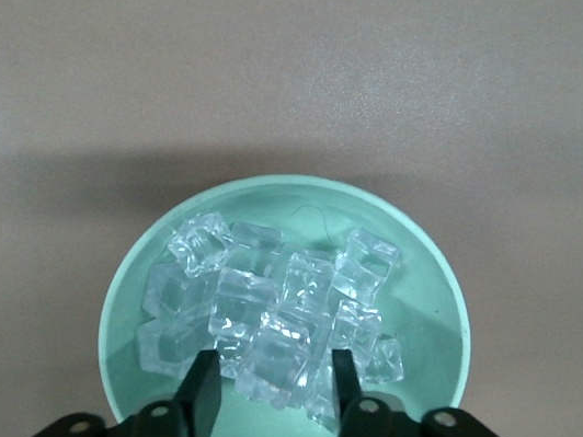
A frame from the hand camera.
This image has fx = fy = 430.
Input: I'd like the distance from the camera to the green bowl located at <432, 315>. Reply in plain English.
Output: It's about 171 millimetres away.
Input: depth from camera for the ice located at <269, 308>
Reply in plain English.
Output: Looks like 181 millimetres.
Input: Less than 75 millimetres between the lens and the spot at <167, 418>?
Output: No
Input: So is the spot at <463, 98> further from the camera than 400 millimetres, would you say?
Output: No
